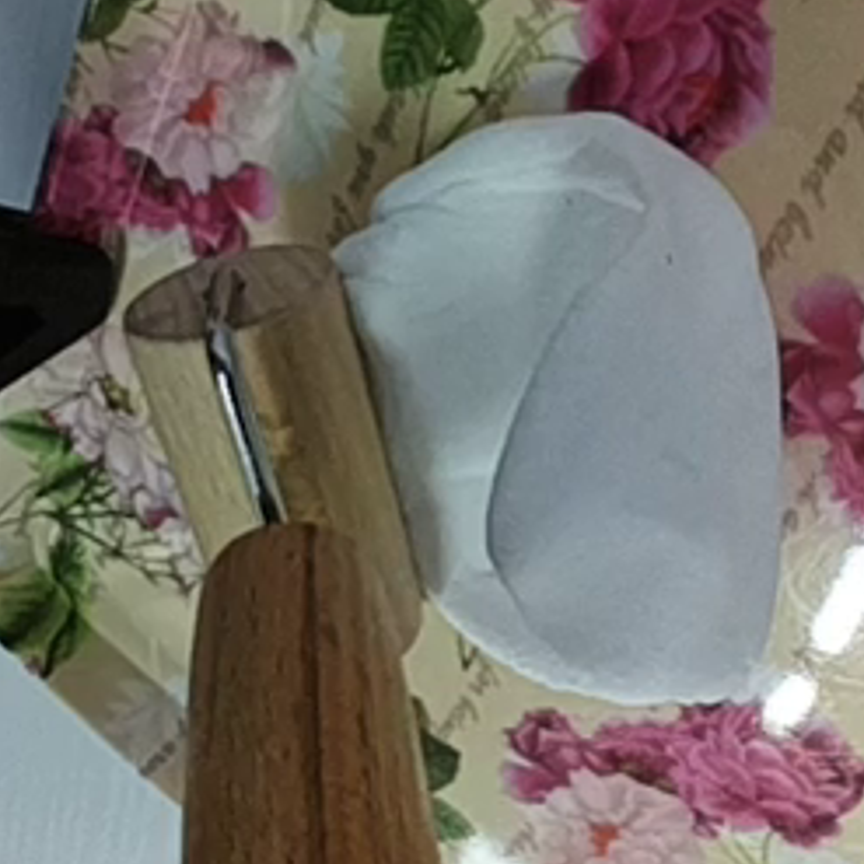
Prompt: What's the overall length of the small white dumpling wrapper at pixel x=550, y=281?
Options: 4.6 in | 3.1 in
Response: 3.1 in

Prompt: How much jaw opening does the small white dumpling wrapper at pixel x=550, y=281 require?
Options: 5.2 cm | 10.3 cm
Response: 5.2 cm

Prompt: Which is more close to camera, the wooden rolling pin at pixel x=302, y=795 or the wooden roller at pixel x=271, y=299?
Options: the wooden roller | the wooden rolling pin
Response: the wooden rolling pin

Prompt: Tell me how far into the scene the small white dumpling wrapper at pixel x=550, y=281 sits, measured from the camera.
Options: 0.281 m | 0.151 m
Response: 0.151 m

